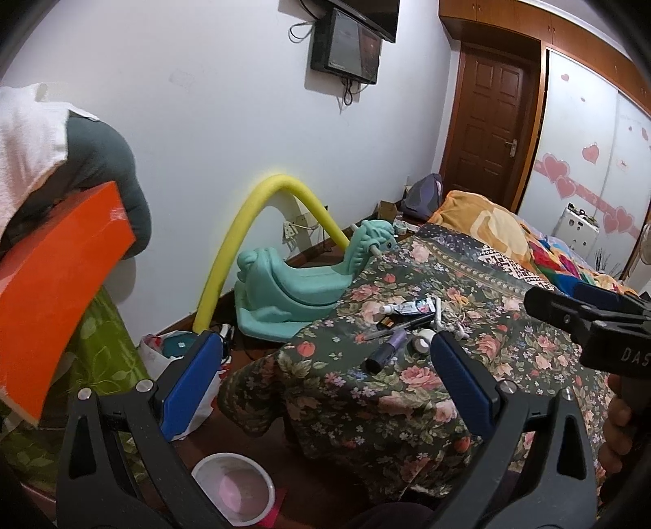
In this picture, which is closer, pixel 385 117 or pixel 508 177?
pixel 385 117

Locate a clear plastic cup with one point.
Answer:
(234,488)

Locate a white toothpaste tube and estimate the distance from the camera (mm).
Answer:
[407, 307], 395 mm

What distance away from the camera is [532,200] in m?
1.567

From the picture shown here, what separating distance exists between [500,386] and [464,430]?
27.8cm

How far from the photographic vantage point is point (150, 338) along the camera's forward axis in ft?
1.817

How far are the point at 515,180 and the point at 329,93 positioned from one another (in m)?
2.291

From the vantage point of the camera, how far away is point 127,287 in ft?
1.948

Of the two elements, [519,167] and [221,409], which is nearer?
[221,409]

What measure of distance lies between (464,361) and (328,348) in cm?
28.1

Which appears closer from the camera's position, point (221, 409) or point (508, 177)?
point (221, 409)

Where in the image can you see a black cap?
(387, 350)

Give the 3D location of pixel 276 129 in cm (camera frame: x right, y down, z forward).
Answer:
(-18.2, -49.1, 81.7)

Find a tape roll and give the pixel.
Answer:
(423, 341)

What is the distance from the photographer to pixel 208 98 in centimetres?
55.6

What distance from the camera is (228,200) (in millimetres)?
804

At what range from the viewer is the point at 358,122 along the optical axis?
1181 mm

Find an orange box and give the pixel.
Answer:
[53,293]

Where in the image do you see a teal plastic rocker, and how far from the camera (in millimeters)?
[301, 285], 861 millimeters

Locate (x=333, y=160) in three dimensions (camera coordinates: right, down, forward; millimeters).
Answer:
(35, -507, 1173)

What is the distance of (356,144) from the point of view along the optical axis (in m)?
1.263

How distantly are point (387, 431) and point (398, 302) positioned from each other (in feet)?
0.719

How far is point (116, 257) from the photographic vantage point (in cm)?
22.3
